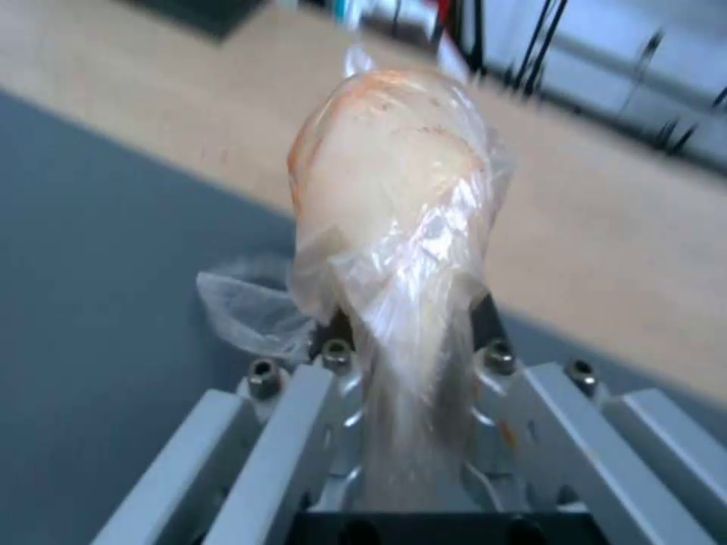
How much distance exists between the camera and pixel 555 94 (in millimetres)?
2438

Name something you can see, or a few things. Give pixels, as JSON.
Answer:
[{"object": "small beige knotted bag", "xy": [394, 226]}]

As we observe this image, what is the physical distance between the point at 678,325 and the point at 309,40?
0.329 m

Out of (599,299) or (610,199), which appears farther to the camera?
(610,199)

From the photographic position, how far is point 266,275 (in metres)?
0.189

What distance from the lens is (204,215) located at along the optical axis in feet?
0.655

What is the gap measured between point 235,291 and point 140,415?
56mm

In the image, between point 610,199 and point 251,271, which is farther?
point 610,199

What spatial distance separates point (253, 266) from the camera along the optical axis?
18.9 cm

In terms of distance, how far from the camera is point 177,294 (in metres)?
0.171

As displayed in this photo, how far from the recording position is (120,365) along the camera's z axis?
149 millimetres

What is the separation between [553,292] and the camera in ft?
0.734

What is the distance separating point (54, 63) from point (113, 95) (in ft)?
0.147

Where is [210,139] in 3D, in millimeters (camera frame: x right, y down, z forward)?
(-99, -64, 237)

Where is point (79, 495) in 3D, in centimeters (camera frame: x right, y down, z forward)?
(-9.7, 5.7, 12.5)

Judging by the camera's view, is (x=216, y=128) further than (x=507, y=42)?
No

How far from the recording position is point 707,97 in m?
2.213

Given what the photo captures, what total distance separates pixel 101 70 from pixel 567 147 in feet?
1.201
